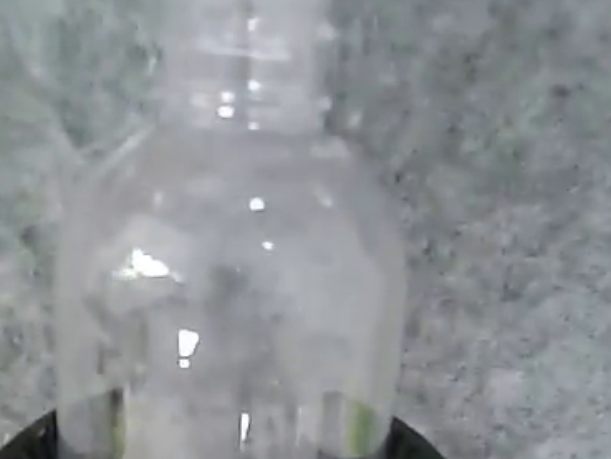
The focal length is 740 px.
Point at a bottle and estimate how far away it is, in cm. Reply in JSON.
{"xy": [230, 269], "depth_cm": 13.1}
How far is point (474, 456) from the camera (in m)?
0.162
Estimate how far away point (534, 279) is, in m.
0.151
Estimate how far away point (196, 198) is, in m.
0.130
